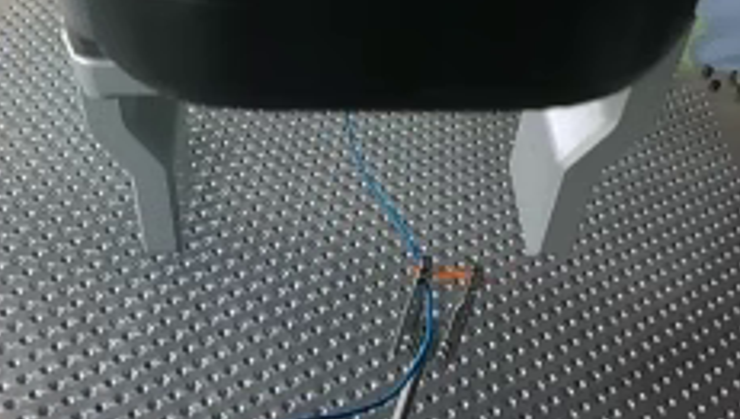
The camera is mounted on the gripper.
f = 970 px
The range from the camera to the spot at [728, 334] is 74.5 centimeters.
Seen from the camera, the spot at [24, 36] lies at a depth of 88.6 centimeters.
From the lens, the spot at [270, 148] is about 81.8 centimeters away.
